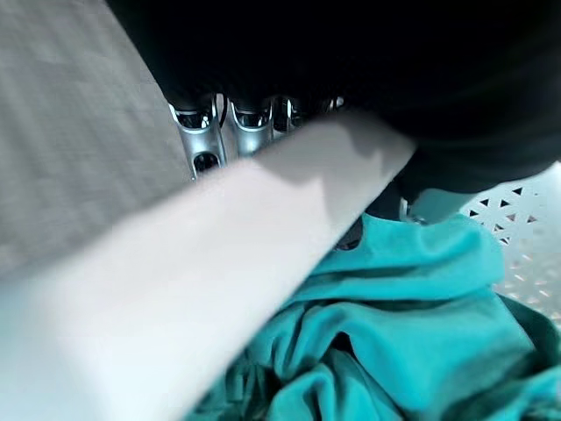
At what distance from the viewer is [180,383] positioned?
0.151ft

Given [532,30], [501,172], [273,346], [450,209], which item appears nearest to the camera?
[532,30]

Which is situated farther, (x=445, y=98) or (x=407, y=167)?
(x=407, y=167)

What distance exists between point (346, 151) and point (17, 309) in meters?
0.064

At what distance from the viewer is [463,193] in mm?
67

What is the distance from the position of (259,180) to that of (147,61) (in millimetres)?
45

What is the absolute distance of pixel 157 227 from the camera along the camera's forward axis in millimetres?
51

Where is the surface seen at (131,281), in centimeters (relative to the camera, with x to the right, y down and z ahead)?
(-2.6, 0.9, 4.6)

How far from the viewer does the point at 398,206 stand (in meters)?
0.092

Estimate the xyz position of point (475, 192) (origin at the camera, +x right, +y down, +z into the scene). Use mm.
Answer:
(46, -8, 67)

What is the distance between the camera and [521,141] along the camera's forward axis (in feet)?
0.151

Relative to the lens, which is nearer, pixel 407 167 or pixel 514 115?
pixel 514 115

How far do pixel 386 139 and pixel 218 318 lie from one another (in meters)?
0.051

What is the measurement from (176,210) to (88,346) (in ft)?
0.085

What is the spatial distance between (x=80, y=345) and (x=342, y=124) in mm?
61

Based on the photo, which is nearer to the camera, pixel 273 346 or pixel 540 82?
pixel 540 82

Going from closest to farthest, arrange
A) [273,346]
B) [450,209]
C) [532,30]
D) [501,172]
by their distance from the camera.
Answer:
[532,30]
[501,172]
[450,209]
[273,346]

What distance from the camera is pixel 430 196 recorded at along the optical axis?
0.075 m

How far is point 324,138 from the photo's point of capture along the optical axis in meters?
0.059

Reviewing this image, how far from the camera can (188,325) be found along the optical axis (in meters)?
0.047

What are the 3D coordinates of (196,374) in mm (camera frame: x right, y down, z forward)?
(-16, 26, 48)

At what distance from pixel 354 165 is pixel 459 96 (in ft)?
0.074

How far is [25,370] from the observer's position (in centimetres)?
3.7
